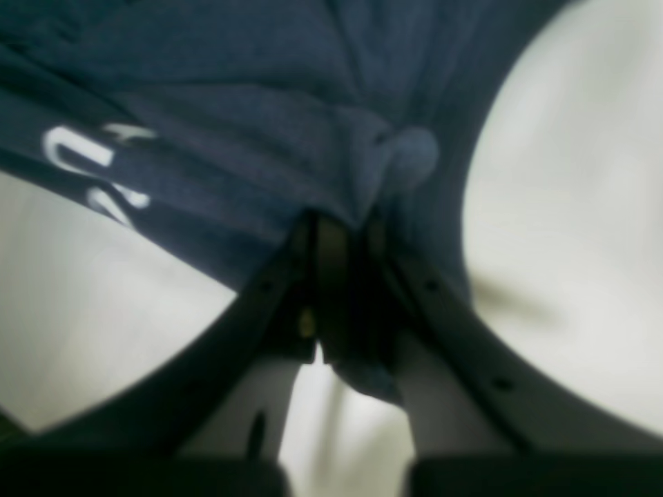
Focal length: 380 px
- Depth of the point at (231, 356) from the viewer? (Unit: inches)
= 2.6
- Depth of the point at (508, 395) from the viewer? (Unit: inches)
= 2.1
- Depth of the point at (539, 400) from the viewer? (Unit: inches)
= 2.1
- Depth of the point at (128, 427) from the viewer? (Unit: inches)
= 2.0
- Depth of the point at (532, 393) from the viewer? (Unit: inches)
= 2.1
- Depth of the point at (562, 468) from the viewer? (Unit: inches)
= 1.5
